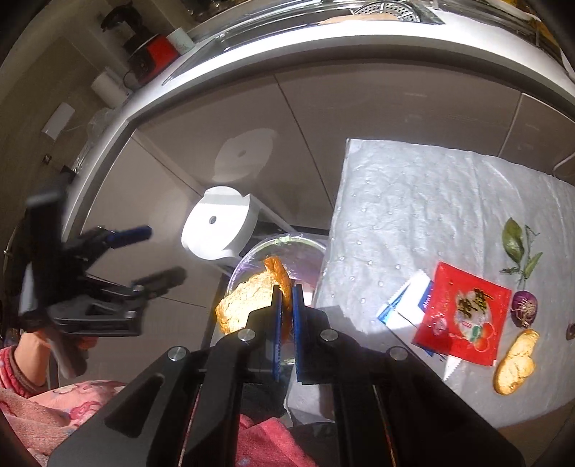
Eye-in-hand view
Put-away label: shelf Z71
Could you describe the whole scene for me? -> A wide-angle view looks down past a black gripper holding a light tan, rough-looking piece above a round container. To the right is a table with a shiny silvery-grey covering, holding a red packet, a green leafy sprig, a purple round item and another tan piece. A white stool stands near the cabinets, and another dark device with someone's hand is blurred on the left.
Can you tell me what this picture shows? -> A black gripper is holding a pale tan, bread-like piece over a round container, next to a table with a few items on it.
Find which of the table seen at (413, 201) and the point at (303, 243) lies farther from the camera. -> the point at (303, 243)
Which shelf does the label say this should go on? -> It should go on shelf Z71.
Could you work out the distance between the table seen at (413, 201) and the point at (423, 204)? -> 1.3 centimetres
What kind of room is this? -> It looks like a kitchen, with a counter running above the cabinets.
